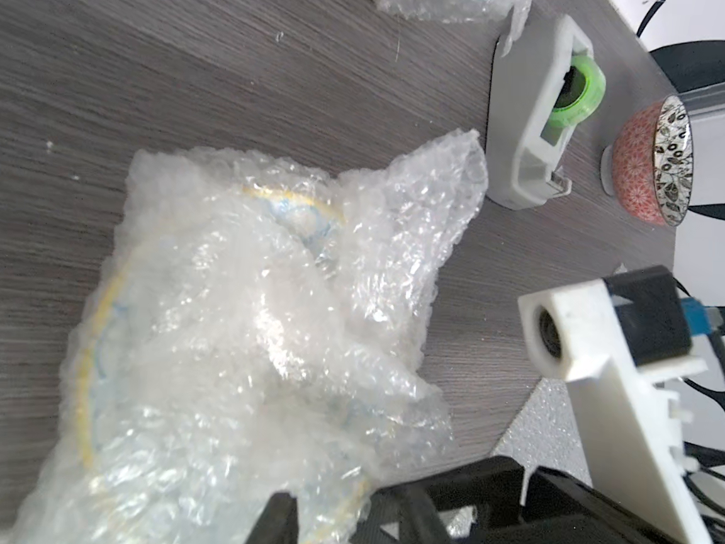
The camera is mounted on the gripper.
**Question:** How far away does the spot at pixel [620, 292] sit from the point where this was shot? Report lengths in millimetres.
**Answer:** approx. 144 millimetres

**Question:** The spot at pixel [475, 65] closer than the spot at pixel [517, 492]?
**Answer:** no

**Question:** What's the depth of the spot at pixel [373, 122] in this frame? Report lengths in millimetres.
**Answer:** approx. 243 millimetres

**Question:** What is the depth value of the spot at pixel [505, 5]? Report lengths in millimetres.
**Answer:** approx. 223 millimetres

